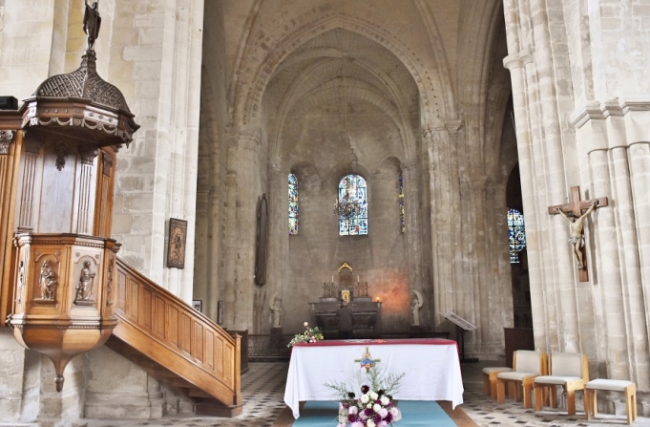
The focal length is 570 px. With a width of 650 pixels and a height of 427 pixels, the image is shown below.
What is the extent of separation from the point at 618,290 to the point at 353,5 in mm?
13539

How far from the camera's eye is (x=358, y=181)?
2665 centimetres

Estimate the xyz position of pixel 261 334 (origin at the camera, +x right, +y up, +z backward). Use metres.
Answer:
(-1.96, -3.71, -17.46)

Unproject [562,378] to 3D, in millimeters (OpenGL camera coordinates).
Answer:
(3022, -2099, -7309)

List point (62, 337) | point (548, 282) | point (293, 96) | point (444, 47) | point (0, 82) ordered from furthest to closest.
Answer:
point (293, 96) → point (444, 47) → point (548, 282) → point (0, 82) → point (62, 337)

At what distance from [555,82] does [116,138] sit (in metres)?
6.61

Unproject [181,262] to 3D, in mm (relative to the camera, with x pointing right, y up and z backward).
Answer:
(-2142, -728, -8523)

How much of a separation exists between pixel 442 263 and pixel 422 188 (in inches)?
197

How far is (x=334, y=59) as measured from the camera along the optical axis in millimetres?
22502

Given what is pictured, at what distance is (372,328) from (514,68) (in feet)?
43.9

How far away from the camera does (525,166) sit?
948 centimetres

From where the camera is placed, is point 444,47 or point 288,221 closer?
point 444,47

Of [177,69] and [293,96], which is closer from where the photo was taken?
[177,69]

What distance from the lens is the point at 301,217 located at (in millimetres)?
26179

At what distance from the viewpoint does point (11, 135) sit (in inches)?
256

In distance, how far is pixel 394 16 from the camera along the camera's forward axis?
1819 centimetres

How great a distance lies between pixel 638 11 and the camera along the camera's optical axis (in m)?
8.20

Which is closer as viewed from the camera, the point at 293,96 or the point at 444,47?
the point at 444,47

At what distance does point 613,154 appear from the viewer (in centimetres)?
801

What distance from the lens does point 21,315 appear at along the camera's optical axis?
18.5ft

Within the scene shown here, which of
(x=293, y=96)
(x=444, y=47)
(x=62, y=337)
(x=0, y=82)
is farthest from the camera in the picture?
(x=293, y=96)

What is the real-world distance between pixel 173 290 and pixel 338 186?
18.7 meters

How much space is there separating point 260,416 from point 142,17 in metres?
6.12
